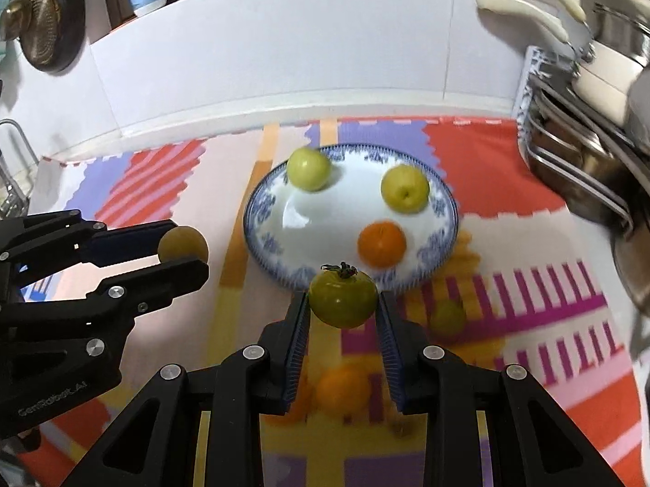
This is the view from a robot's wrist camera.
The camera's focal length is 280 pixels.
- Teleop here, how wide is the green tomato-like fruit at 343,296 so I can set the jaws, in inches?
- 1.1 inches
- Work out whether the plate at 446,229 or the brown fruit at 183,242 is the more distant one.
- the plate
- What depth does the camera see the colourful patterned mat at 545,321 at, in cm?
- 19.6 centimetres
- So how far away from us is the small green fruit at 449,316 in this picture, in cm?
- 19.1 centimetres
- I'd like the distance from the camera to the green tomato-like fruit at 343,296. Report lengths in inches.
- 4.3 inches
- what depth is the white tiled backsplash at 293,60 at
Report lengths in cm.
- 35.0 centimetres
